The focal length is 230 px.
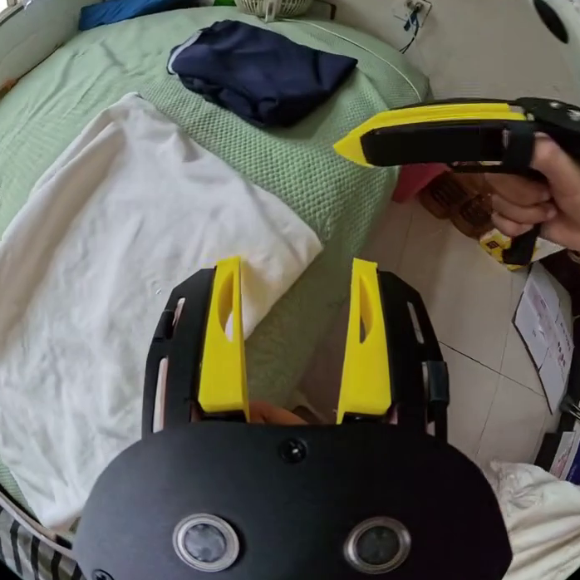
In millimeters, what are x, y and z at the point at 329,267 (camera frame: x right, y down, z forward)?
(46, -26, 271)

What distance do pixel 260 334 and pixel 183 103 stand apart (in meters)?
0.358

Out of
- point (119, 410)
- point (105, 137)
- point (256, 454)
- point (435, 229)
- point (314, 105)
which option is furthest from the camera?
point (435, 229)

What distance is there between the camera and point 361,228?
30.2 centimetres

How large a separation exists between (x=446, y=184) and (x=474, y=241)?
0.361 meters

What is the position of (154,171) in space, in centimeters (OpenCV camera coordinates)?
(-15.8, -13.3, 22.1)

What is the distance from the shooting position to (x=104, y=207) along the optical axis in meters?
0.210

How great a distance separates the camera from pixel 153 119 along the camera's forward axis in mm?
232

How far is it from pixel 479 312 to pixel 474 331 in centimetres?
10.1

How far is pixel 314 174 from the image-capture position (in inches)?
10.59

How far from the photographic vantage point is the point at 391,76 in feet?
1.153

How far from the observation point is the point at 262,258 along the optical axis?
0.747ft

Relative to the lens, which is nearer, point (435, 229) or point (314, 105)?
point (314, 105)

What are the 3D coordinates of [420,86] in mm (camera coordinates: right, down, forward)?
(338, -523, 402)

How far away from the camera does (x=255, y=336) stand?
218 millimetres

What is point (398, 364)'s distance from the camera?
7.4 cm

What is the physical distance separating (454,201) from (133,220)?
1140 mm

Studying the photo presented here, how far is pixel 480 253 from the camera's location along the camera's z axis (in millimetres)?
917

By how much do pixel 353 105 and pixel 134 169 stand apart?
13.77 inches

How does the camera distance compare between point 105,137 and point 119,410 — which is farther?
point 105,137

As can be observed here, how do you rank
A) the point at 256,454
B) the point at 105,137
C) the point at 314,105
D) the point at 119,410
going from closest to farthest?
the point at 256,454, the point at 119,410, the point at 105,137, the point at 314,105

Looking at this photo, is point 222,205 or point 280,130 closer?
point 222,205

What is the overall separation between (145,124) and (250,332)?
0.988ft
